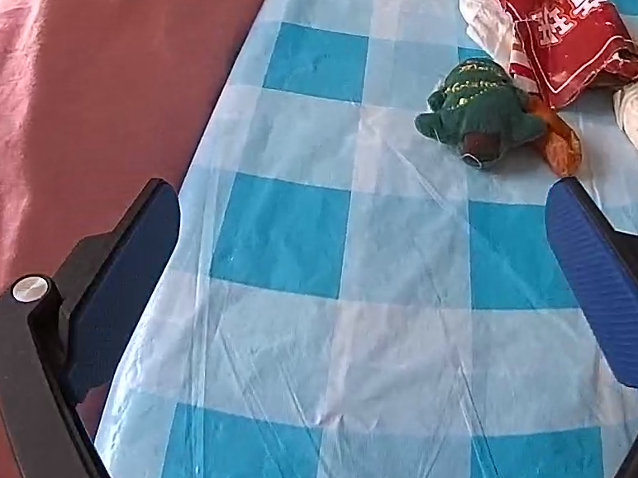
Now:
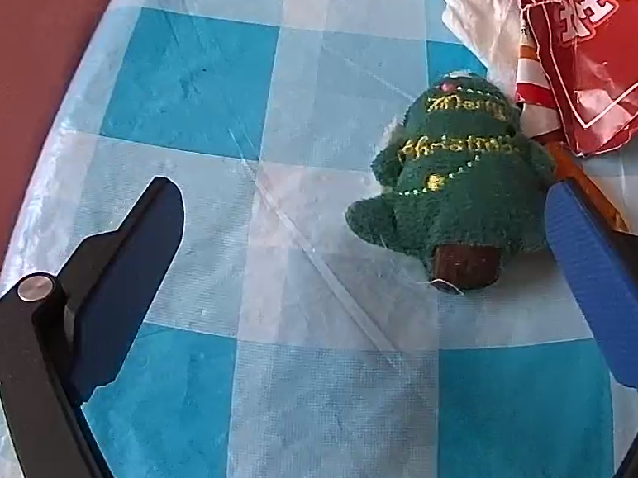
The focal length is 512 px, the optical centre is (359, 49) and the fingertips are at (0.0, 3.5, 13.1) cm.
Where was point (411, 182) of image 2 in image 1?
[450, 103]
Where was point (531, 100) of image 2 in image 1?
[519, 72]
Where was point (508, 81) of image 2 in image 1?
[505, 63]
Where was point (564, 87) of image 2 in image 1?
[541, 69]
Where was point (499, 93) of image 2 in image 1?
[499, 66]
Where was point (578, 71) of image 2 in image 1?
[551, 62]
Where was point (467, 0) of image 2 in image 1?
[482, 22]
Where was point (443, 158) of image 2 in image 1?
[467, 90]
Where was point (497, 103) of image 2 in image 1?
[498, 69]
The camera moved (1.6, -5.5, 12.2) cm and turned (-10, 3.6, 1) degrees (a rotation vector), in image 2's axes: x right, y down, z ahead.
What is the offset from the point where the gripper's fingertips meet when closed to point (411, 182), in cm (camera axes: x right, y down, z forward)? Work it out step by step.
Same point in image 1: (450, 103)
Lens distortion: small
Without the rotation = (450, 103) rotated by (10, -3.6, -1) degrees = (417, 12)
Parallax in y = 12 − 182 = -170 px
Pixels from centre = 12 − 49 = -37 px
Depth = (focal length × move down − pixels from centre × move ahead) / parallax = (512 × (-5.5) − (-37) × 12.2) / (-170) = (-2816 − (-451.4)) / (-170) = -2364.6 / (-170) = 13.9 cm
Right of the camera = (x − centre x) × depth / focal length = (411 − 359) × 13.9 / 512 = 1.4 cm
Down from the camera = (y − centre y) × depth / focal length = (182 − 49) × 13.9 / 512 = 3.6 cm
From the fingertips = (right, down, depth) − fingertips = (1.4, 3.6, 13.9) − (0.0, 3.5, 13.1) = (1.4, 0.1, 0.8) cm
Between the fingers? maybe
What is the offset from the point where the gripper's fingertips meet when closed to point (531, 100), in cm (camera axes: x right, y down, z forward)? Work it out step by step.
Same point in image 1: (519, 72)
Lens distortion: small
Without the rotation = (519, 72) rotated by (10, -3.6, -1) degrees = (485, -20)
Parallax in y = -20 − 100 = -120 px
Pixels from centre = -20 − 49 = -69 px
Depth = (focal length × move down − pixels from centre × move ahead) / parallax = (512 × (-5.5) − (-69) × 12.2) / (-120) = (-2816 − (-841.8)) / (-120) = -1974.2 / (-120) = 16.5 cm
Right of the camera ≈ 5.8 cm
Down from the camera ≈ 1.7 cm
From the fingertips = (right, down, depth) − fingertips = (5.8, 1.7, 16.5) − (0.0, 3.5, 13.1) = (5.8, -1.8, 3.4) cm
Between the fingers? no
